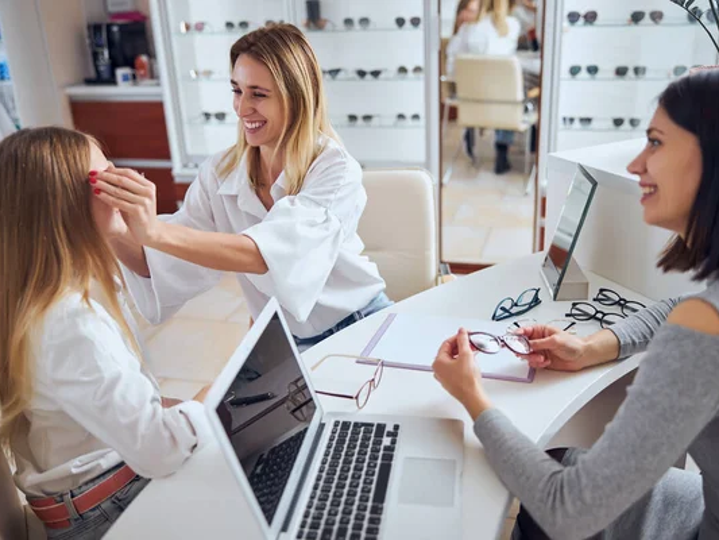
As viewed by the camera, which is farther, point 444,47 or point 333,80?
point 444,47

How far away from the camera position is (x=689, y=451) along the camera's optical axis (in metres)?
1.08

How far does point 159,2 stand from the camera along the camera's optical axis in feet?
12.1

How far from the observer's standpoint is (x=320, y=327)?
69.0 inches

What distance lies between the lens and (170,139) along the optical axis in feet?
13.0

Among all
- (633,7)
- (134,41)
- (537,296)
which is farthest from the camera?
(134,41)

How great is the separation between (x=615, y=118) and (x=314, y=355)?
270 cm

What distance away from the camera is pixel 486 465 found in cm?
107

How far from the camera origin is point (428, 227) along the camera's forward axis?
200 centimetres

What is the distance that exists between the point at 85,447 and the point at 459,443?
2.12 ft

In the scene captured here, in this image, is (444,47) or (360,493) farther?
(444,47)

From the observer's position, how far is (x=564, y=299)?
1654mm

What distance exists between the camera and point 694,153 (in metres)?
0.95

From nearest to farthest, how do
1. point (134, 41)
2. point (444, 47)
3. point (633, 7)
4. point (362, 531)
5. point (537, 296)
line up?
point (362, 531)
point (537, 296)
point (633, 7)
point (134, 41)
point (444, 47)

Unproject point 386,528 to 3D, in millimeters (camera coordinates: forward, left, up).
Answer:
(950, -37, -353)

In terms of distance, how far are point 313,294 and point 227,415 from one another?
0.70 meters

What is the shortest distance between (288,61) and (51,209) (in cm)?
67

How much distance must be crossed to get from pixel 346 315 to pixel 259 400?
78 centimetres

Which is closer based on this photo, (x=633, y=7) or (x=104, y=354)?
(x=104, y=354)

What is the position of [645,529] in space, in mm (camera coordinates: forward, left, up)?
(1182, -489, -444)

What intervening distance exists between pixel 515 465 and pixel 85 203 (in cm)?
83

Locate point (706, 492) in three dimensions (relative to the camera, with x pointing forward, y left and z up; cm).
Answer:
(108, -54, -35)

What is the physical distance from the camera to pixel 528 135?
5.16 meters
